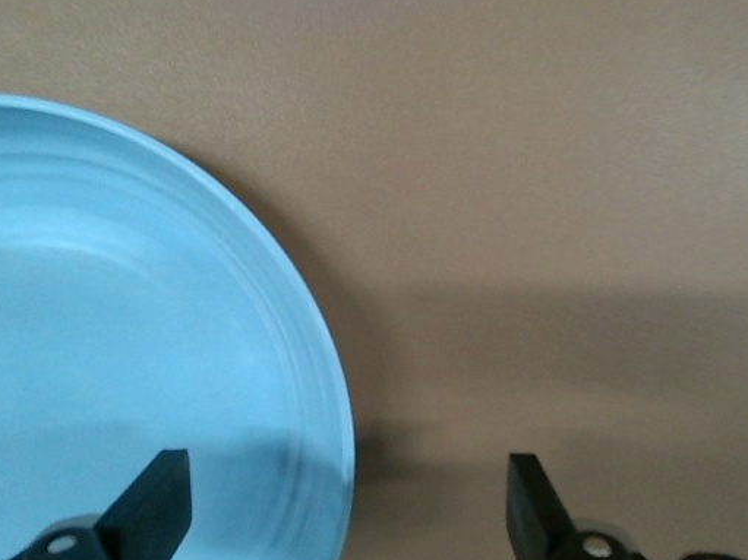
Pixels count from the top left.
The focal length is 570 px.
(1) Give the straight-line distance between the blue plate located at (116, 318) and the tool tip.
Solution: 0.087 metres
